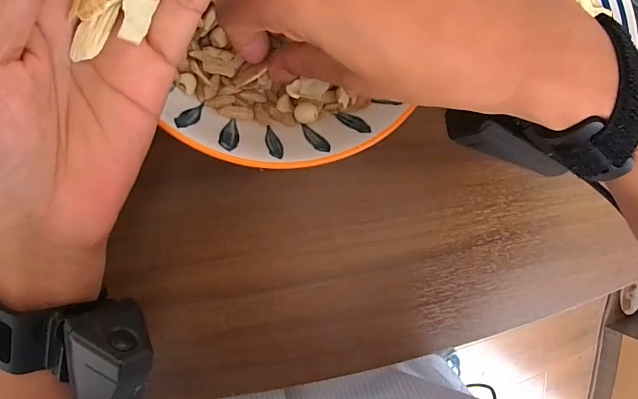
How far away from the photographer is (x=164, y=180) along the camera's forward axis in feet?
0.780

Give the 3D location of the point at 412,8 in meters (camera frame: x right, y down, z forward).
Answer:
(0.032, -0.065, 0.135)

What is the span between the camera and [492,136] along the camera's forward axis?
189mm

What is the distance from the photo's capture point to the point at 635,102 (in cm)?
12.9

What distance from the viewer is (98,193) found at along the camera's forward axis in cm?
14.6

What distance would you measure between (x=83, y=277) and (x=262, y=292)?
112 millimetres

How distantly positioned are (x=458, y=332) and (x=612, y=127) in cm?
20.0

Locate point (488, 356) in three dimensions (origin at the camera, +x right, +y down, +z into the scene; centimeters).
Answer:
(56.5, 52.3, 130.7)

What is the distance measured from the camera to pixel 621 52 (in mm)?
135

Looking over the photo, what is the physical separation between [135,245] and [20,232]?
104 mm

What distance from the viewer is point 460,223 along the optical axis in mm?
283

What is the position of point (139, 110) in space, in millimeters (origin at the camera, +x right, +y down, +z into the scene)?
(-67, -33, 150)

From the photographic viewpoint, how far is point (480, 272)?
0.955 feet

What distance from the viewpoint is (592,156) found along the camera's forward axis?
0.146 meters

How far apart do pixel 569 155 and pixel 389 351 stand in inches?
7.17

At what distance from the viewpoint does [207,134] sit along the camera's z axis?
0.196 meters
